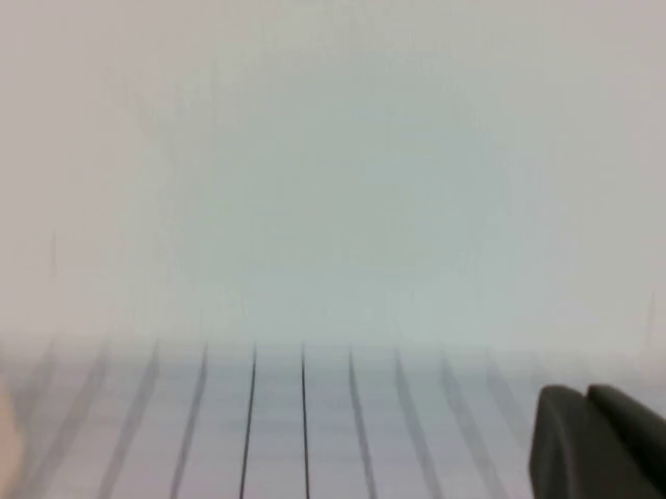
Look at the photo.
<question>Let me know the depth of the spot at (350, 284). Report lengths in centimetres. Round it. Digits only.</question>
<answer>66</answer>
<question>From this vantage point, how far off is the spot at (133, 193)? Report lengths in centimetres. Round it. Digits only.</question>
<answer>60</answer>
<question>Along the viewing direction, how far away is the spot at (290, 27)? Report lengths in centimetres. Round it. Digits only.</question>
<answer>56</answer>
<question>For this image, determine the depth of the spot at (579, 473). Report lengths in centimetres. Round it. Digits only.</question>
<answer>8</answer>
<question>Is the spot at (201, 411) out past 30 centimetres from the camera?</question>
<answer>yes</answer>
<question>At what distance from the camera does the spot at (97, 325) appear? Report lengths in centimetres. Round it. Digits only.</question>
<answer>63</answer>
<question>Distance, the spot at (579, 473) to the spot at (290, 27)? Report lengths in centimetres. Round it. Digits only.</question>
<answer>53</answer>
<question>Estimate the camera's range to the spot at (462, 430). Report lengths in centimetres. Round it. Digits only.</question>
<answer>57</answer>
